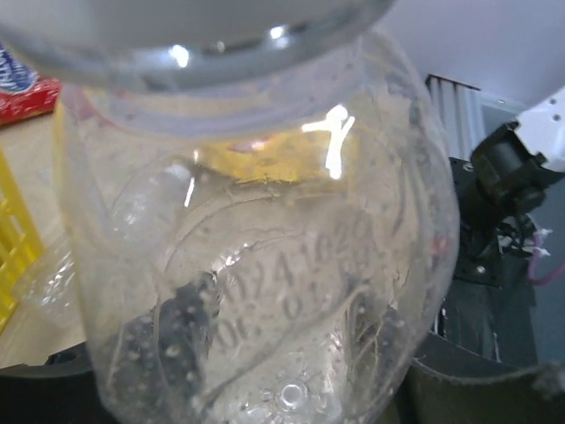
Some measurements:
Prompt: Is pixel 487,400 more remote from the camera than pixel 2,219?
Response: No

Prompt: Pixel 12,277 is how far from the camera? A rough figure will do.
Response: Approximately 34 cm

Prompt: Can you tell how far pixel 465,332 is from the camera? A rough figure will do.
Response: Approximately 42 cm

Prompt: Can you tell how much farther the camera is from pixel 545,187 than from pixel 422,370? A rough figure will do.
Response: Approximately 33 cm

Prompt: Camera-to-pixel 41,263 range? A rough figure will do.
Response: Approximately 37 cm

